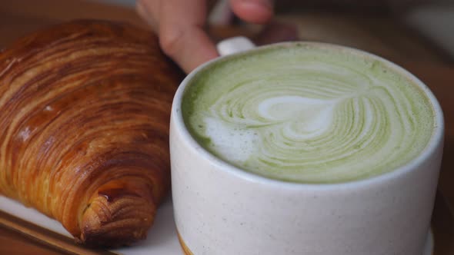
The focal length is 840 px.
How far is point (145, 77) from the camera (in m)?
0.38
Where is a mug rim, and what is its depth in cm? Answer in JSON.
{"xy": [288, 183], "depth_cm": 27.4}
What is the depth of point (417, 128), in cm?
30.5
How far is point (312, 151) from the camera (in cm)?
29.4
